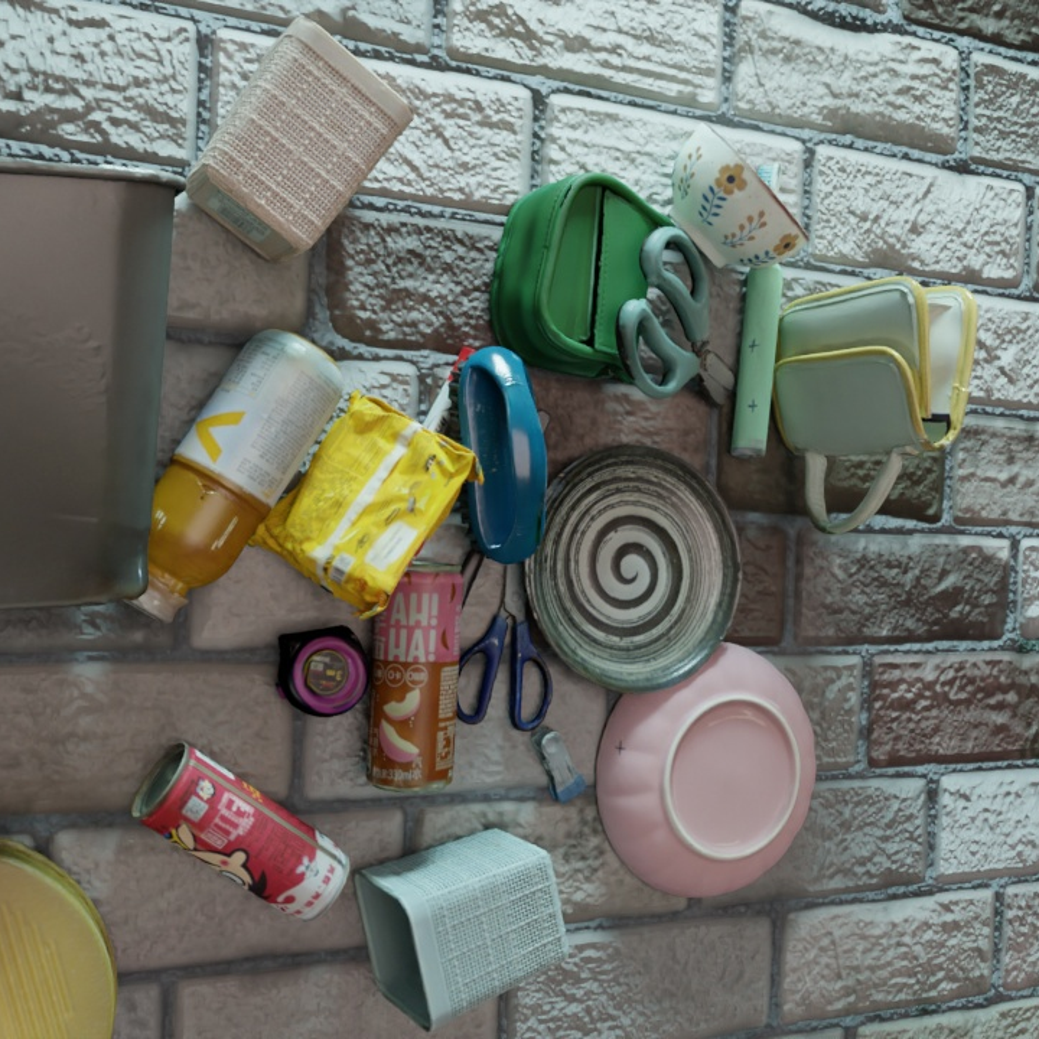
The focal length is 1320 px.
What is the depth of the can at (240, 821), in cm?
82.3
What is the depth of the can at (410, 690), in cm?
86.7
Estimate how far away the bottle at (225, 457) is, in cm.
80.5
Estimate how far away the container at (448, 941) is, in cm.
87.1
